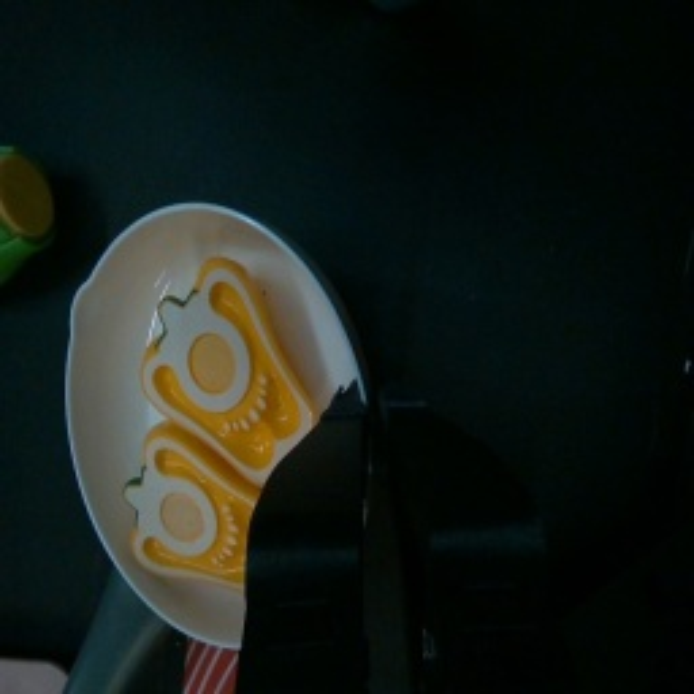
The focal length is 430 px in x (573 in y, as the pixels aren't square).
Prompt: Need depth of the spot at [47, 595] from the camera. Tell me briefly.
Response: About 21.3cm from the camera.

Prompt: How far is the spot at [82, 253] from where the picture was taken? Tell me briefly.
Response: Estimated at 19.8cm.

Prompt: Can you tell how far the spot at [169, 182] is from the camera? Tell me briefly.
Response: Roughly 19.1cm.

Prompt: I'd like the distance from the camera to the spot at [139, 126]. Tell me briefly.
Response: Estimated at 19.4cm.

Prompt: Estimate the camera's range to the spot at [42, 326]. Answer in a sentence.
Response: It's about 20.2cm away.

